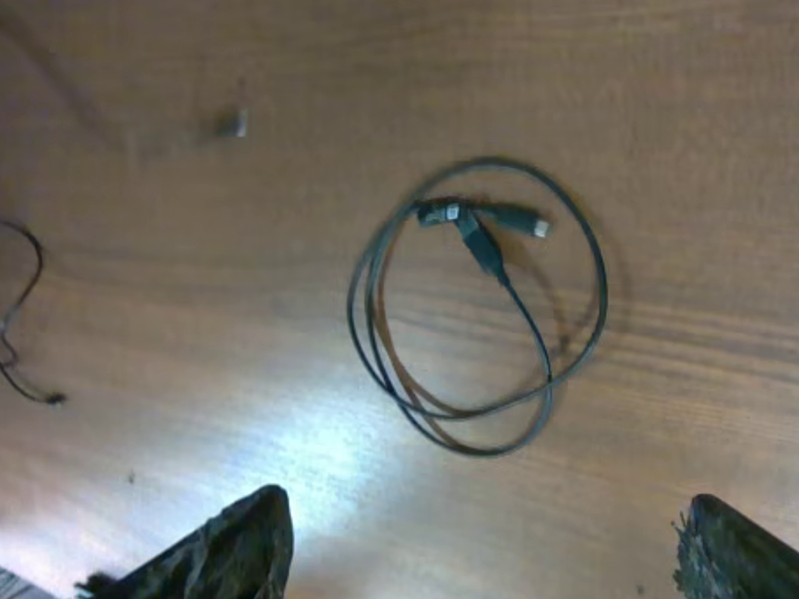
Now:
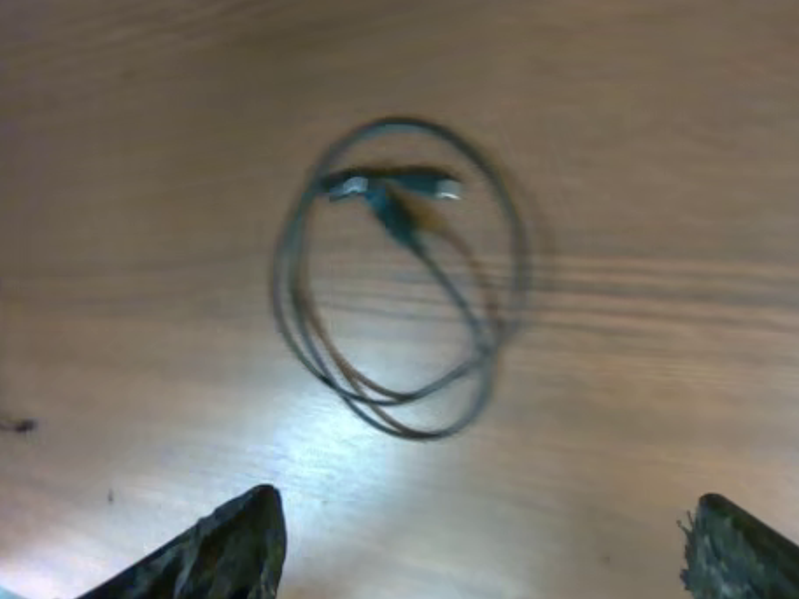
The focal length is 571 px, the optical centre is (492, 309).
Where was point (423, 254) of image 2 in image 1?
[505, 284]
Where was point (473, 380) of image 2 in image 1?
[533, 405]
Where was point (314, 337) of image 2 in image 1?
[380, 347]
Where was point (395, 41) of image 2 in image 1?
[509, 92]
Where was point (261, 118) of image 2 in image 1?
[366, 141]
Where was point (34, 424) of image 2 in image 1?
[65, 398]
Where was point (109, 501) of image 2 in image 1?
[129, 482]
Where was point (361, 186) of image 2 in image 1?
[454, 214]
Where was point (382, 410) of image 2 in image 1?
[437, 423]
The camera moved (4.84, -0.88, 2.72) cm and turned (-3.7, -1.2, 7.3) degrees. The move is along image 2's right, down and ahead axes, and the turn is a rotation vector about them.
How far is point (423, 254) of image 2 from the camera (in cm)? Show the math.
Match in image 1: (505, 284)
Lens distortion: small
Corrected for the turn = (505, 284) rotated by (3.7, 1.2, -7.3) degrees = (511, 245)
Shift in x = 511 − 423 = 88 px
Pixels from centre = 511 − 492 = 19 px
Depth = (focal length × move right − pixels from centre × move ahead) / shift = (571 × 4.84 − 19 × 2.72) / 88 = (2763.64 − 51.68) / 88 = 2711.96 / 88 = 30.8 cm
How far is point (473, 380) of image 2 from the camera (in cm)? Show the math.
Match in image 1: (533, 405)
Lens distortion: small
Corrected for the turn = (533, 405) rotated by (3.7, 1.2, -7.3) degrees = (554, 361)
Shift in x = 554 − 473 = 81 px
Pixels from centre = 554 − 492 = 62 px
Depth = (focal length × move right − pixels from centre × move ahead) / shift = (571 × 4.84 − 62 × 2.72) / 81 = (2763.64 − 168.64) / 81 = 2595 / 81 = 32.0 cm
